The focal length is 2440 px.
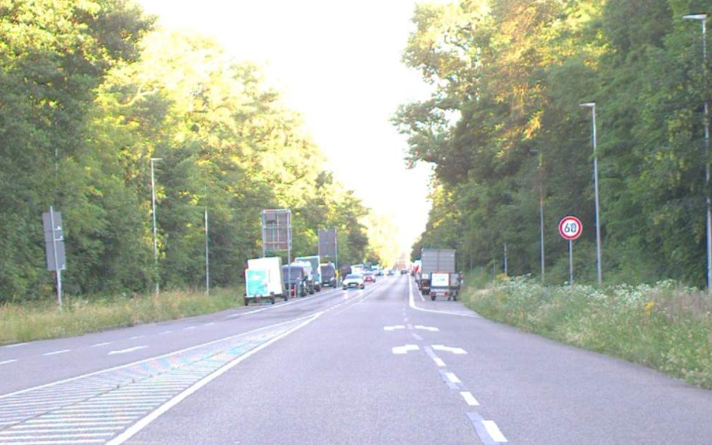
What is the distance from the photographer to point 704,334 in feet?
125

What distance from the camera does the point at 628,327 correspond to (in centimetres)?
4862

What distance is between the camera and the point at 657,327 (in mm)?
43356

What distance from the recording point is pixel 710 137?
6745cm

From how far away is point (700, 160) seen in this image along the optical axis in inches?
2677

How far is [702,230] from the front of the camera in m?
75.2

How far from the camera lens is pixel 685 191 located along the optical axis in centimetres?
7331

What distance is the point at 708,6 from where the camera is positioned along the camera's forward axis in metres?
71.7
